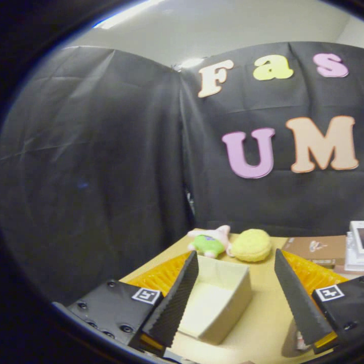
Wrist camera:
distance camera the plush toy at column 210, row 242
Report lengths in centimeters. It's roughly 62.5 cm from the lens.
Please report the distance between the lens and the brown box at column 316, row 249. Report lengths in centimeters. It's 38.8 cm away.
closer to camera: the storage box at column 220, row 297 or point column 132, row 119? The storage box at column 220, row 297 is nearer the lens.
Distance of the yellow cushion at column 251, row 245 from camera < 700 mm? Yep.
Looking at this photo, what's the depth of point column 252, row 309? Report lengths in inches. Roughly 11.4 in.
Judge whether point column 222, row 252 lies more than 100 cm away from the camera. Nope.
